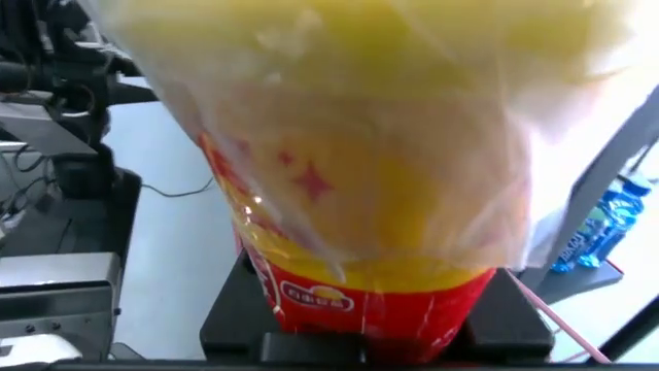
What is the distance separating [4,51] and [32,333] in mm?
340

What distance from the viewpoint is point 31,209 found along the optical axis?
1.637 ft

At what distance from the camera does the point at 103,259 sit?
0.47 metres

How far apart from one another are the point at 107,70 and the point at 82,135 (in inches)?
3.90

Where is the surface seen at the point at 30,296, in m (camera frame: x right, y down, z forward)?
(-0.379, 0.140, 0.419)

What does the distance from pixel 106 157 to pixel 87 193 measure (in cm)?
6.6

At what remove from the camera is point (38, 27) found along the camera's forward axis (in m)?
0.41

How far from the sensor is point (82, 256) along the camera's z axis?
46.2 centimetres

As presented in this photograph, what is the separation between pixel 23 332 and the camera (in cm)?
39.7

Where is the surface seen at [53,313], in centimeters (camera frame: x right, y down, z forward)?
(-35.3, 16.3, 42.1)

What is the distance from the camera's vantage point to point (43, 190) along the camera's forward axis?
0.52 meters

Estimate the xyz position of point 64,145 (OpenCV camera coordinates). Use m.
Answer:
(-0.380, -0.056, 0.473)

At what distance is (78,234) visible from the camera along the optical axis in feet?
1.59

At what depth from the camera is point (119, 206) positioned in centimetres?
54.2

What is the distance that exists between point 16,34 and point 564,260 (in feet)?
3.08

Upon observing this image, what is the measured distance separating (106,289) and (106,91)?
0.882ft

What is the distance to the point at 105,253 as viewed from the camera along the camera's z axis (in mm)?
476

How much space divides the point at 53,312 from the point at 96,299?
0.05 m
